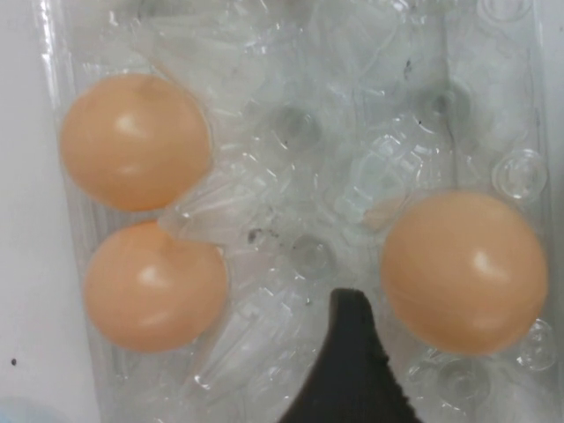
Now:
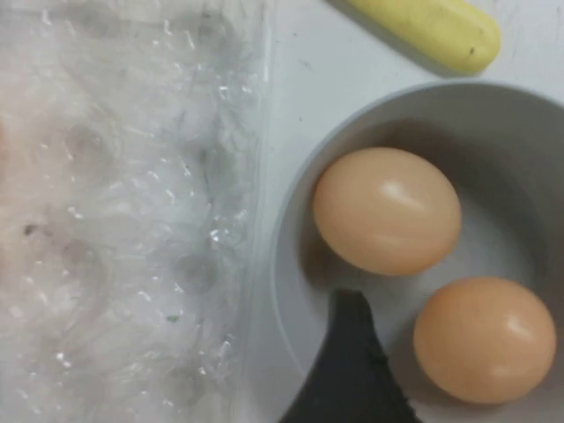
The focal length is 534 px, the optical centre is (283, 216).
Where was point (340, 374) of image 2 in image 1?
on the gripper
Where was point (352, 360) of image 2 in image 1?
on the gripper
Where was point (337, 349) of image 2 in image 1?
on the gripper
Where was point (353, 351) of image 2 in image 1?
on the gripper
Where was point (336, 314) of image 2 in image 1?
on the gripper
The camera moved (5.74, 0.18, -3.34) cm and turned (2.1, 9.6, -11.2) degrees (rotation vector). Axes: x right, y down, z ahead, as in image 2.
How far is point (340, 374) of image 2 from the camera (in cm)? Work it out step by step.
Match in image 1: it moves with the camera, so can't triangulate
Estimated depth ≈ 7.7 cm
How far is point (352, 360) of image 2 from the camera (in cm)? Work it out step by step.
Match in image 1: it moves with the camera, so can't triangulate
Estimated depth ≈ 8.1 cm
